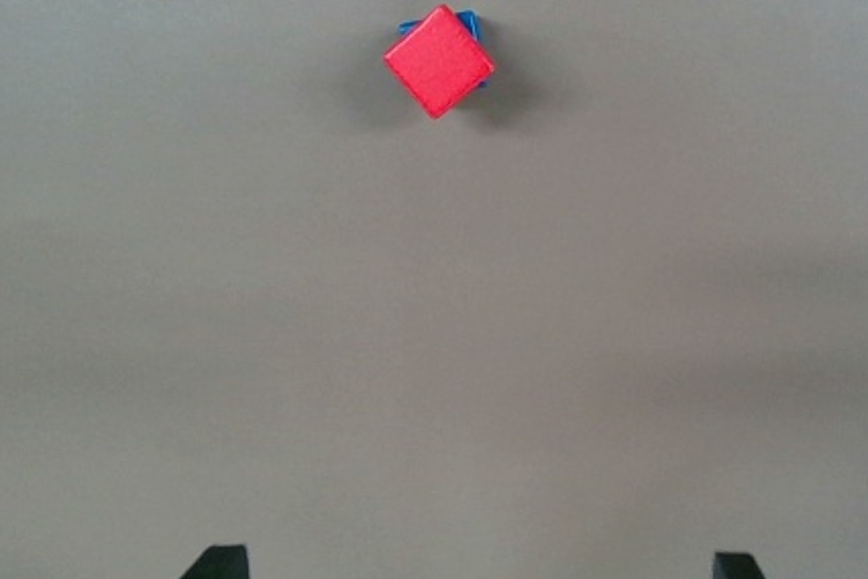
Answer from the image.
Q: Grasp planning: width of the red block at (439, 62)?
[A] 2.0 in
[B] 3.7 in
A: [A] 2.0 in
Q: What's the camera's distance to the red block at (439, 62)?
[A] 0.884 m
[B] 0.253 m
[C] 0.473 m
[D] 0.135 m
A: [C] 0.473 m
